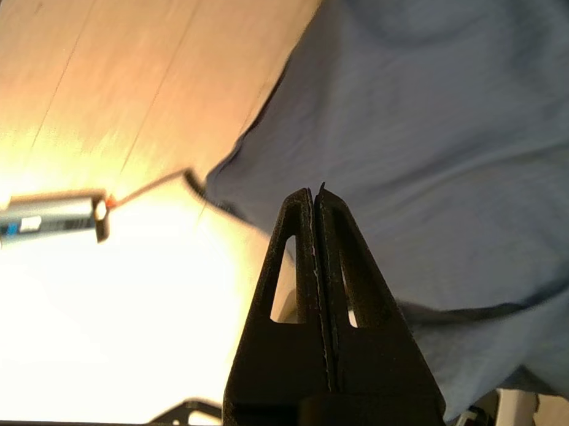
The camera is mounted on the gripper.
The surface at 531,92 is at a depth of 11.6 inches.
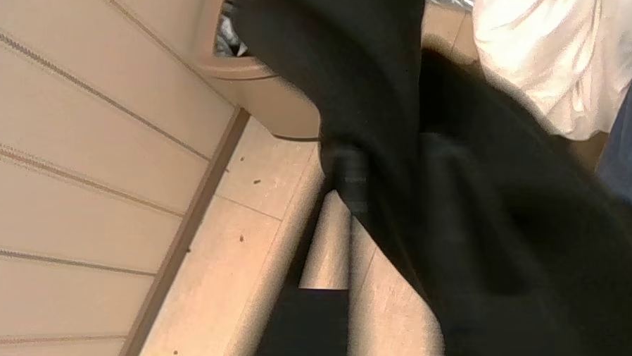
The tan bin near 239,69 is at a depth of 31.3 inches.
